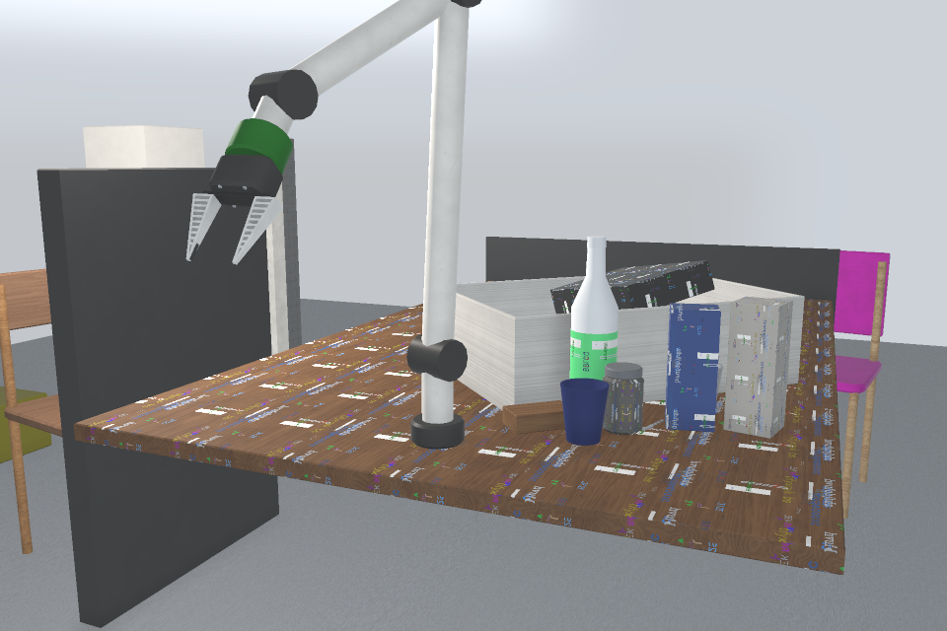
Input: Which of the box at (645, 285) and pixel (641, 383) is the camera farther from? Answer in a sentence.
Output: The box at (645, 285) is farther.
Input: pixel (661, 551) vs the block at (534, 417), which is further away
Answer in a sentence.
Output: Pixel (661, 551) is farther.
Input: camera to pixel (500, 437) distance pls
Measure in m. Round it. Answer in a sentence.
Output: The depth is 1.3 metres.
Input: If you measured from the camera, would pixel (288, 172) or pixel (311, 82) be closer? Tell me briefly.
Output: Looks like pixel (311, 82).
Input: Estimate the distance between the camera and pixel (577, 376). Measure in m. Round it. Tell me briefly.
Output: 1.3 metres, roughly.
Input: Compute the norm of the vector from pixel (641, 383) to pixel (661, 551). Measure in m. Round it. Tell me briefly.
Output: Roughly 1.4 metres.
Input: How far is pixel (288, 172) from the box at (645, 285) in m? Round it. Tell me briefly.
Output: 2.9 metres or so.
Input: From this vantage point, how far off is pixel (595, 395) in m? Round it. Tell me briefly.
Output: Roughly 1.2 metres.
